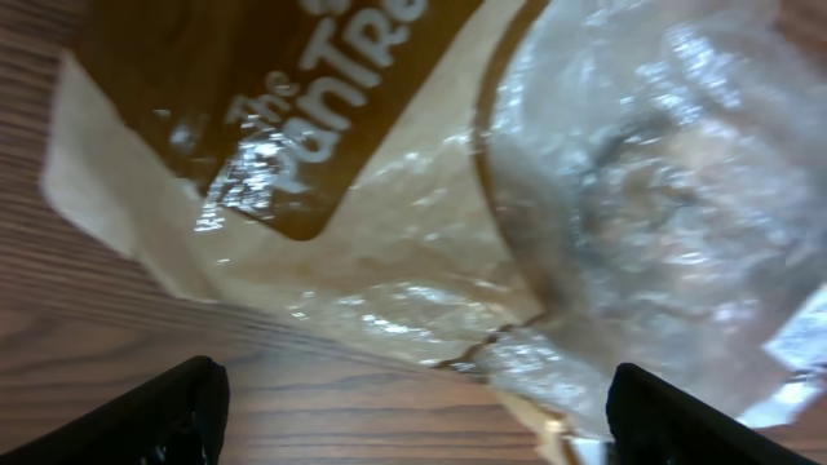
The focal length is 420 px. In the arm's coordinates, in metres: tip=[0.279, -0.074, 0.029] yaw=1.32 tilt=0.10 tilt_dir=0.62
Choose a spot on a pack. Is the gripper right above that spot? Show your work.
Pack: at (518, 206)
Where the gripper would land: (402, 289)
Gap right in the image ≈ 0.031 m
Gap up in the image ≈ 0.027 m
Image right, in the arm's axes = (cos(yaw), sin(yaw)) = (cos(1.32), sin(1.32)) = (0.248, 0.969)
Image up, in the arm's axes = (-sin(yaw), cos(yaw)) = (-0.969, 0.248)
Move = gap right × image right + gap up × image up = 0.031 × (0.248, 0.969) + 0.027 × (-0.969, 0.248) = (-0.018, 0.037) m
Goal = tip + move = (0.279, -0.074) + (-0.018, 0.037) = (0.261, -0.037) m
Distance to move = √((-0.018)² + 0.037²) = 0.041 m
Lined up (within 0.02 m)? 0.041 ≥ 0.02, so no
